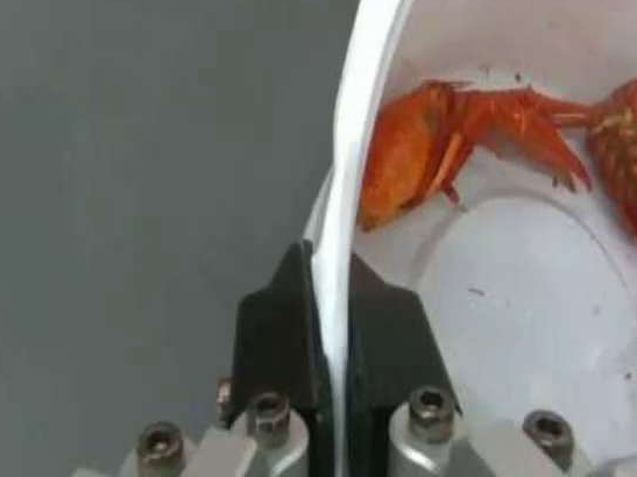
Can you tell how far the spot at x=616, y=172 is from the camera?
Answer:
About 20.8 centimeters.
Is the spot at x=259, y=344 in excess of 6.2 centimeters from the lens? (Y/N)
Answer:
Y.
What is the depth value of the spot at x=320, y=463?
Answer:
About 9.5 centimeters.
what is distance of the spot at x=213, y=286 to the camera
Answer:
About 20.1 centimeters.
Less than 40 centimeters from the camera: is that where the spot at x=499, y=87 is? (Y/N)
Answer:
Y.
